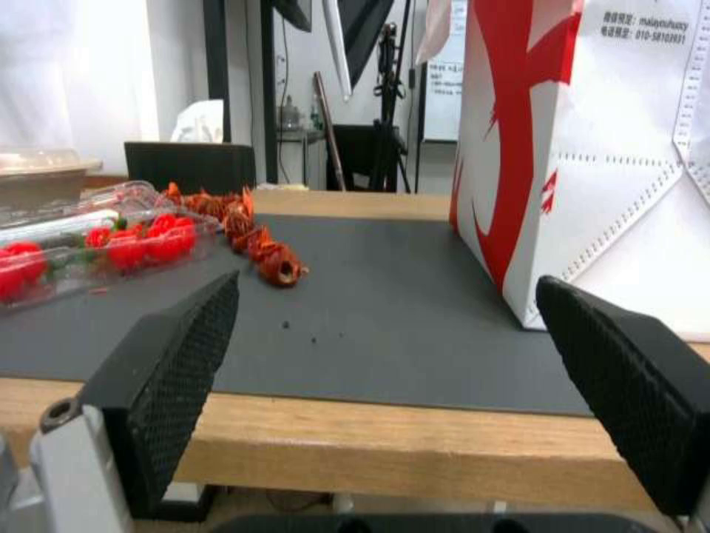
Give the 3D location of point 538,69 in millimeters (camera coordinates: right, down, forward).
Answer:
(127, -104, 249)

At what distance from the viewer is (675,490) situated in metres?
0.073

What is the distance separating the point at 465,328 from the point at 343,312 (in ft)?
0.313

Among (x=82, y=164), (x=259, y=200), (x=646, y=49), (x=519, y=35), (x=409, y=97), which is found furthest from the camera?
(x=409, y=97)

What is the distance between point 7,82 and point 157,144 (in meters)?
0.416

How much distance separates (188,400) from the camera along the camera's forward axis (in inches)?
3.50

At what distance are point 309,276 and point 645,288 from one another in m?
0.272

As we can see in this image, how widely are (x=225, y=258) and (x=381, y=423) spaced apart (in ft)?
0.876

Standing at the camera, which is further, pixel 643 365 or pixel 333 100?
pixel 333 100

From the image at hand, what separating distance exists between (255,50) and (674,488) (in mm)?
1365

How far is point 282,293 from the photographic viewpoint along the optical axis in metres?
0.320

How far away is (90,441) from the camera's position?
2.54 inches

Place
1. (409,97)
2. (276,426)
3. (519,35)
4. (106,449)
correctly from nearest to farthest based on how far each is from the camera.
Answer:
(106,449) < (276,426) < (519,35) < (409,97)

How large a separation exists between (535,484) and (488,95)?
26.2 cm

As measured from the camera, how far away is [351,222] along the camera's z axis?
55.3 centimetres

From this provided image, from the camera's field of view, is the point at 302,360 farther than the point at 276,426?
Yes

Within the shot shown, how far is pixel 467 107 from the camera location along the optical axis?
15.62 inches

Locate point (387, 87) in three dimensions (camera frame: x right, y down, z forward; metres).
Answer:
(0.177, -0.782, 2.061)

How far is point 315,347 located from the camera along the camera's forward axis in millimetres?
246

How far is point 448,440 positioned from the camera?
6.97 inches

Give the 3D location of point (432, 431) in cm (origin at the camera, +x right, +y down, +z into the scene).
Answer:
(3.8, 6.2, 18.2)

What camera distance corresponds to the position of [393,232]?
496mm

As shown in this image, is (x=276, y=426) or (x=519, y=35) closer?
(x=276, y=426)
